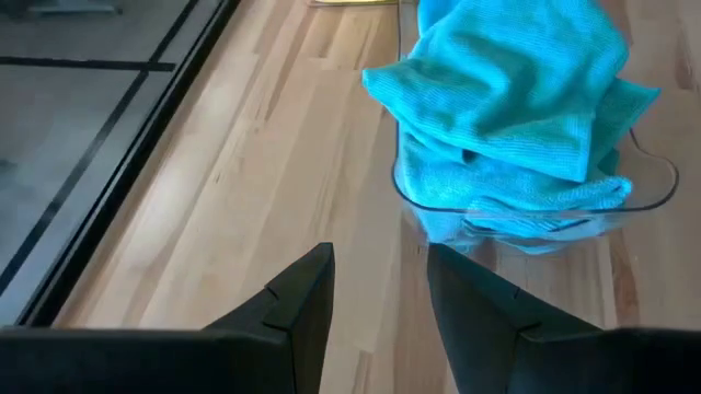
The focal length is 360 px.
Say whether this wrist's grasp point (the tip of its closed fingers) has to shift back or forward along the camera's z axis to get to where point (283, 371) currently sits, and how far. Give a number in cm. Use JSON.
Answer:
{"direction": "back", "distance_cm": 5.8}

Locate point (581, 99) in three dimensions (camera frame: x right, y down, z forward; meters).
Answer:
(0.162, -0.072, 0.249)

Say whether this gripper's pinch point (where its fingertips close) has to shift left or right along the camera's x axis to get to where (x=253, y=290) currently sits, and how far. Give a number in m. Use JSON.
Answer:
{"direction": "left", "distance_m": 0.103}

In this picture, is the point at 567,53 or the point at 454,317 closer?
the point at 454,317

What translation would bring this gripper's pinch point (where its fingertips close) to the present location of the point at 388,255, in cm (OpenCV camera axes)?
(2.2, 3.1, 21.4)

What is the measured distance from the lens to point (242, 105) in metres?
0.453

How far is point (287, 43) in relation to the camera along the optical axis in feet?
1.642

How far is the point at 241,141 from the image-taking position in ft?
1.389

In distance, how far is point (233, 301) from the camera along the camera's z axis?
32.7cm

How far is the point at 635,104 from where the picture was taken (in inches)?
9.65

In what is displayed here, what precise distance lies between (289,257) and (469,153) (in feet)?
0.621

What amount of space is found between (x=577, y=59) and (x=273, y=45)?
15.46 inches

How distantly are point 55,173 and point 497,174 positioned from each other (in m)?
2.126

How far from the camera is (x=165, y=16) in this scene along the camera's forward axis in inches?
87.94

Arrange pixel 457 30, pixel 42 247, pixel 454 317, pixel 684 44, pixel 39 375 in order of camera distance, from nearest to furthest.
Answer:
pixel 39 375 → pixel 454 317 → pixel 457 30 → pixel 684 44 → pixel 42 247

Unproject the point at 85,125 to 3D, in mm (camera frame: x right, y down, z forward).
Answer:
(-1396, -393, 1835)

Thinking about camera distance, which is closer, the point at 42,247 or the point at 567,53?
the point at 567,53

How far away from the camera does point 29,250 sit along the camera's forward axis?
1.496 meters

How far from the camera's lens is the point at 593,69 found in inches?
9.75

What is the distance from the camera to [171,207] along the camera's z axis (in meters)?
0.393

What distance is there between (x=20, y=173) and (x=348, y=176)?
2144 millimetres

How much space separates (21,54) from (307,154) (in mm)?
2955

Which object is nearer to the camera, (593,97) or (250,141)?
(593,97)

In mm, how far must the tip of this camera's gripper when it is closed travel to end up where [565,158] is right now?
162

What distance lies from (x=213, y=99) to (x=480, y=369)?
48.1 centimetres

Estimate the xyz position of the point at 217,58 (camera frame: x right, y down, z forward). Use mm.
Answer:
(-196, -206, 511)

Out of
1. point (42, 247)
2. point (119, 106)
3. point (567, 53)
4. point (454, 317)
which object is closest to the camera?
point (454, 317)
